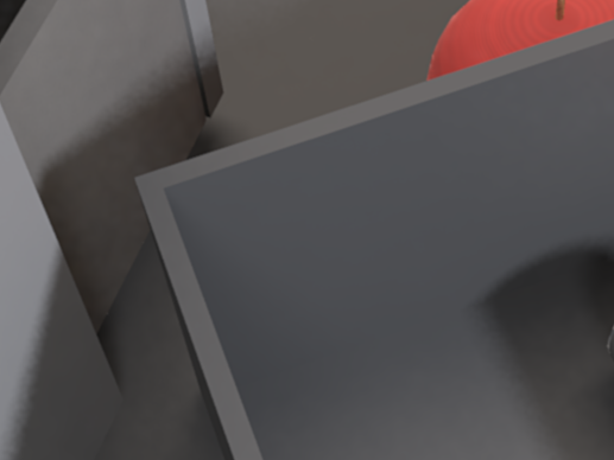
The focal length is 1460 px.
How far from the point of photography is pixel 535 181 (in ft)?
1.404

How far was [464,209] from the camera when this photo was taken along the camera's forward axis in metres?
0.427

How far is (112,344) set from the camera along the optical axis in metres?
0.483

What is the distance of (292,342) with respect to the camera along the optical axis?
1.495 ft

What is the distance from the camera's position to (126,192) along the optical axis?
0.467 meters

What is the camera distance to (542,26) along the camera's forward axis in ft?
1.463

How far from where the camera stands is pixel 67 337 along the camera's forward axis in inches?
16.29

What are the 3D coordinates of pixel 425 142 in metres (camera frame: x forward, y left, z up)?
(0.392, -0.032, 0.023)

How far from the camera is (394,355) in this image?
0.470 m

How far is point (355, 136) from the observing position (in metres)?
0.379

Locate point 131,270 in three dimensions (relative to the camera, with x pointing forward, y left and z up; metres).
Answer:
(0.498, 0.060, -0.014)
